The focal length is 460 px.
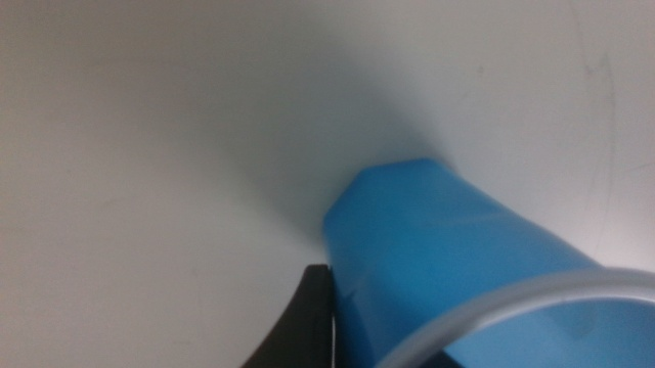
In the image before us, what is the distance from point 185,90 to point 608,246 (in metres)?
0.13

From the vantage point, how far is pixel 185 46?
0.11 metres

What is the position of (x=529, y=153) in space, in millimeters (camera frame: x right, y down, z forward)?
(56, -8, 130)

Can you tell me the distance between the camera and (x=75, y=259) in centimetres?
12.5

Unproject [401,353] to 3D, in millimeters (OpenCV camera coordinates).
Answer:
(12, 28, 78)

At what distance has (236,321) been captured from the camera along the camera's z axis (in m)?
0.14

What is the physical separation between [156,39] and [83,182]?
41mm

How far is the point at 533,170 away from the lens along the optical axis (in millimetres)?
132

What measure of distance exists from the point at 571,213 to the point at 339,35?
88mm

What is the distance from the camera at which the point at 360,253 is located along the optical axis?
114 mm

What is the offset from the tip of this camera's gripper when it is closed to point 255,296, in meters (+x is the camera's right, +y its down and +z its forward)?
(-0.025, 0.002, 0.018)

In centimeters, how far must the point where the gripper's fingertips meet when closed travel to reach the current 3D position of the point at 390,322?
3.2

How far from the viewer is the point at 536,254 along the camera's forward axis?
14.4 cm

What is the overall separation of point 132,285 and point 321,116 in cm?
7.2

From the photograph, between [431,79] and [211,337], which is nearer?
[431,79]

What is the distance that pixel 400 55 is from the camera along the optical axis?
0.11 metres

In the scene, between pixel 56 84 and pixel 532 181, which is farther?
pixel 532 181

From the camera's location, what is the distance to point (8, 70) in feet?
0.34

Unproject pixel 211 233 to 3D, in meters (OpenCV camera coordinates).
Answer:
(-0.032, 0.014, 0.127)

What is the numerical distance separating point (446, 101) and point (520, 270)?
5.5 centimetres

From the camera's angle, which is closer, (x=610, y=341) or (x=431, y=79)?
(x=431, y=79)

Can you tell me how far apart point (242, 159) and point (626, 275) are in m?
0.14

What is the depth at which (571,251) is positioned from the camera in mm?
153

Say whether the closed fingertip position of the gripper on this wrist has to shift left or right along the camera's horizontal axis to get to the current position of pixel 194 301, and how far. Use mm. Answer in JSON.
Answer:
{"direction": "left", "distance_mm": 43}

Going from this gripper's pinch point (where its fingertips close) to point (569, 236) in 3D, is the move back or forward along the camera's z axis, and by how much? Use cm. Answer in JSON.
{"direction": "forward", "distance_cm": 2.4}
